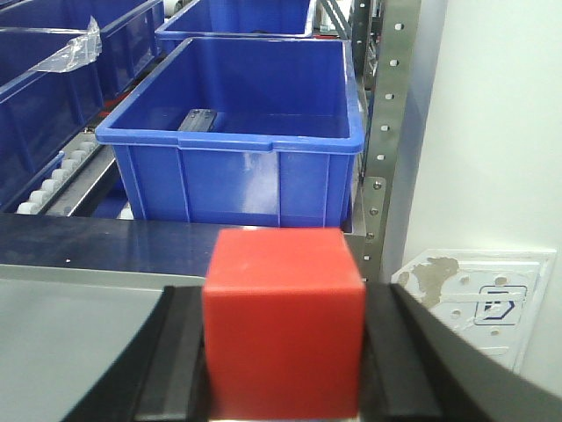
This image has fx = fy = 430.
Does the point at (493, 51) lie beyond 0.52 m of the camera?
Yes.
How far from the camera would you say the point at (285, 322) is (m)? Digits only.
0.087
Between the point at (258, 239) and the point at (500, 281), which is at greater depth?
point at (500, 281)
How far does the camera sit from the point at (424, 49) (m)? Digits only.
0.769
